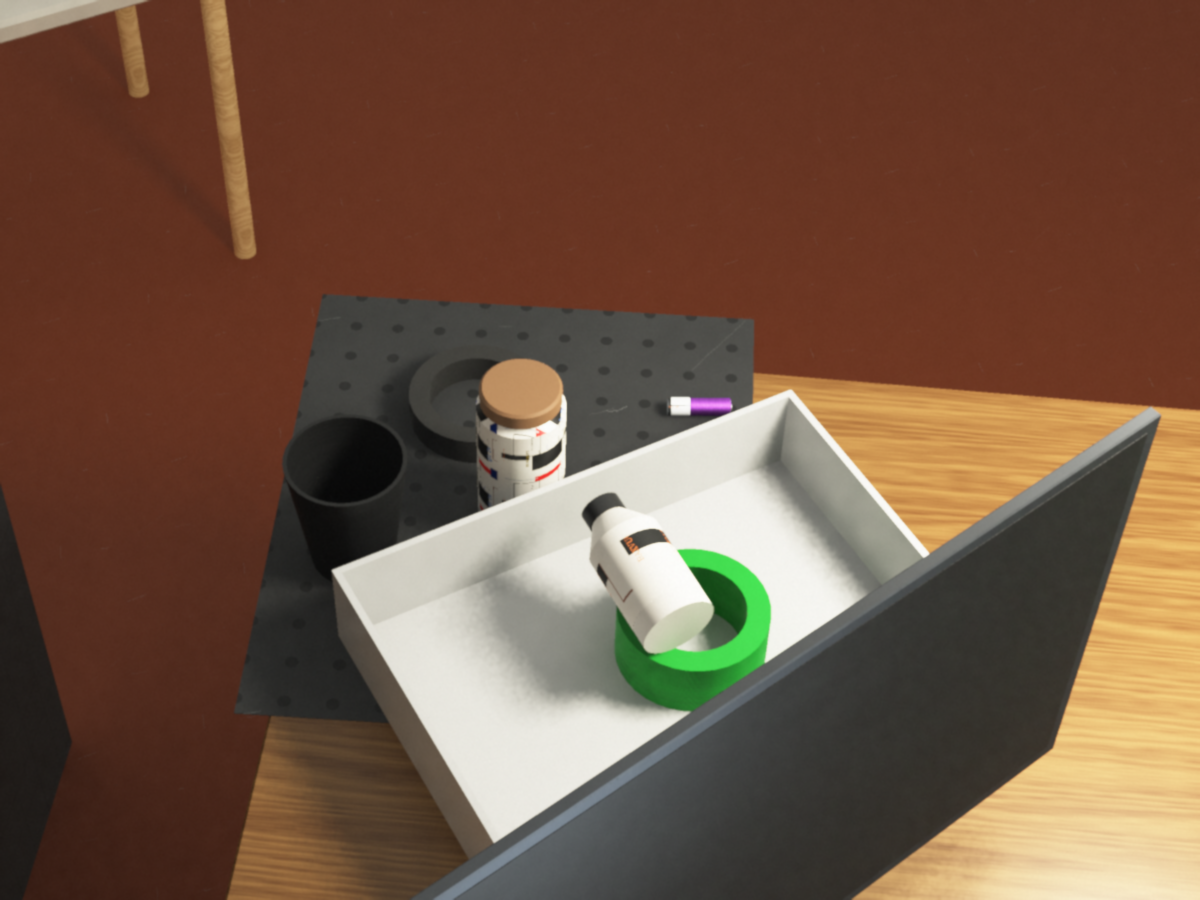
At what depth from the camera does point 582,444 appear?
65.28 inches

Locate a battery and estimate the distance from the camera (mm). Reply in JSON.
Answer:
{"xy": [699, 406], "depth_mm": 1672}

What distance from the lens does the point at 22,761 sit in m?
2.07

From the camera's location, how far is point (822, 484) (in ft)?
5.24

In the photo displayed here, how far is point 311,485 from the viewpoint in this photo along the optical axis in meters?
1.55

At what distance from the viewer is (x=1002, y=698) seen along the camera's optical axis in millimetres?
1246

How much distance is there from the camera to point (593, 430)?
1668mm

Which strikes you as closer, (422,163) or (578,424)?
(578,424)

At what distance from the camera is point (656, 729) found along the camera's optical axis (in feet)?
4.83

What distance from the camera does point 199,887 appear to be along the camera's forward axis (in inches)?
83.47

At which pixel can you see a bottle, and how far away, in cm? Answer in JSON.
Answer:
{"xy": [645, 575], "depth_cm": 143.2}

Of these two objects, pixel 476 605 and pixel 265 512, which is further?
pixel 265 512

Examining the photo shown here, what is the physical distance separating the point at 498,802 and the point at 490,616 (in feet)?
0.52

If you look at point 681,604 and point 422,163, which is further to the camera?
point 422,163

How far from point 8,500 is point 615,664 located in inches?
46.58

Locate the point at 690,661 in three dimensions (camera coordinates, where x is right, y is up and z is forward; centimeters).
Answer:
(6.2, -14.6, 145.4)

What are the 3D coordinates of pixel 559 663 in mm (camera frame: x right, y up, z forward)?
(-29, -153, 1510)

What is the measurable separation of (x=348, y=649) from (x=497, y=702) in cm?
11.7

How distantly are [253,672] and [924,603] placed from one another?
0.59 meters
